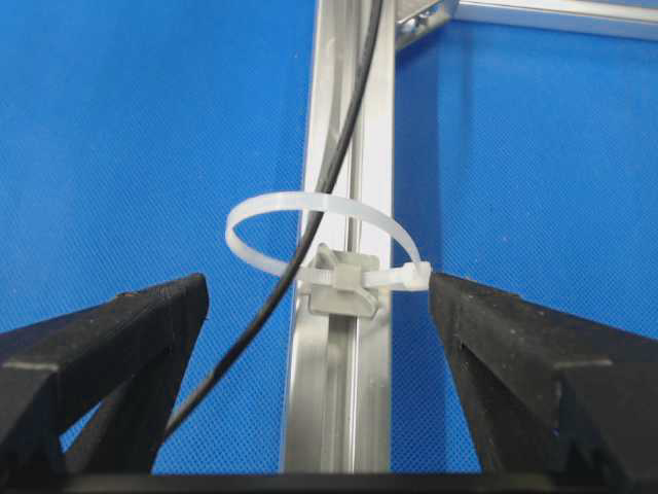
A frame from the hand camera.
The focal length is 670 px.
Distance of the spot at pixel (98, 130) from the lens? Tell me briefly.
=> The distance between the lens and the spot at pixel (98, 130) is 25.3 centimetres.
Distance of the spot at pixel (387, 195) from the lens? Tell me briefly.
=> The distance between the lens and the spot at pixel (387, 195) is 21.8 centimetres.
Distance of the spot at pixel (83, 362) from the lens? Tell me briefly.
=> The distance between the lens and the spot at pixel (83, 362) is 9.9 centimetres.
